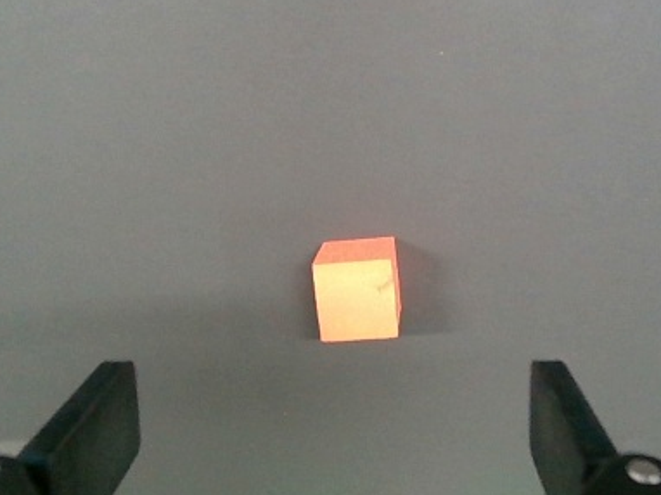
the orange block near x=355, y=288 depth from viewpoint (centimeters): 50.6
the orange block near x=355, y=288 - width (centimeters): 6.7
